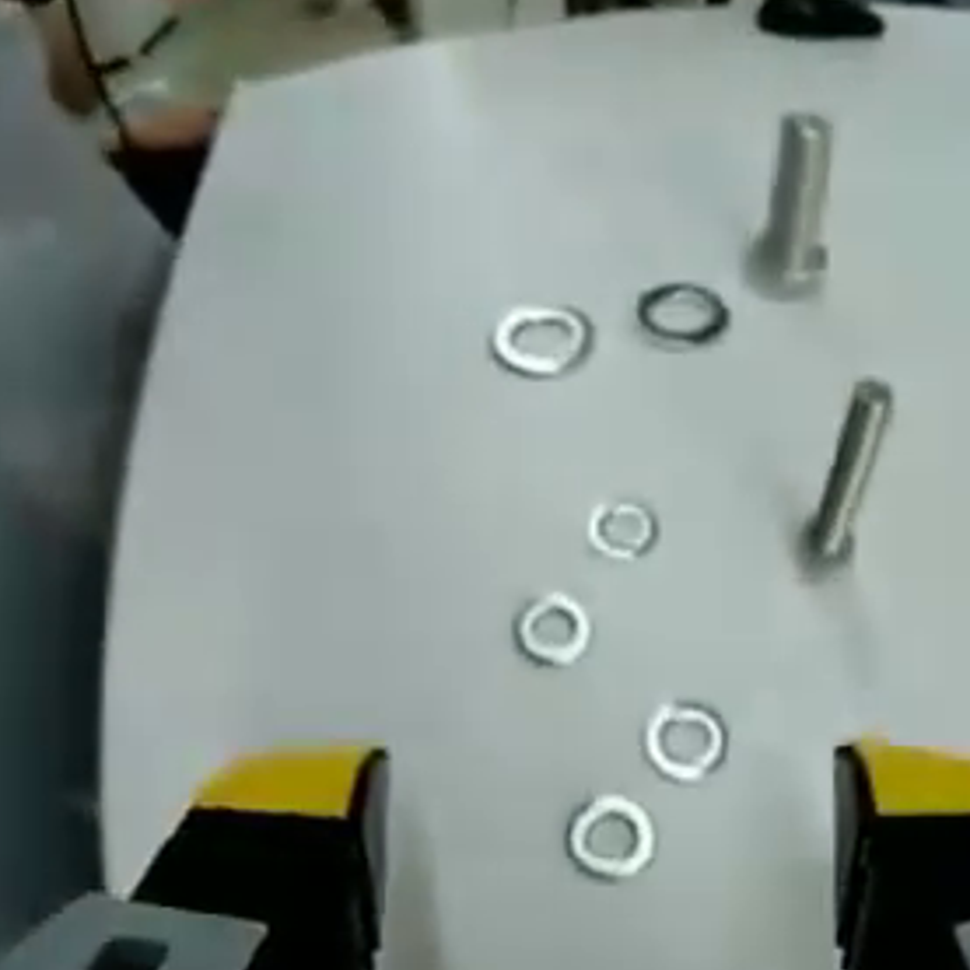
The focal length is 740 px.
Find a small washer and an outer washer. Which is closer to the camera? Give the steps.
Small washer: pixel (611, 810), depth ≈ 14.7 cm
Outer washer: pixel (660, 323), depth ≈ 26.1 cm
Compare the depths: 14.7 < 26.1
Answer: small washer
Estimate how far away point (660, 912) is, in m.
0.13
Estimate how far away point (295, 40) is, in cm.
289.7
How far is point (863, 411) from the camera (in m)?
0.15
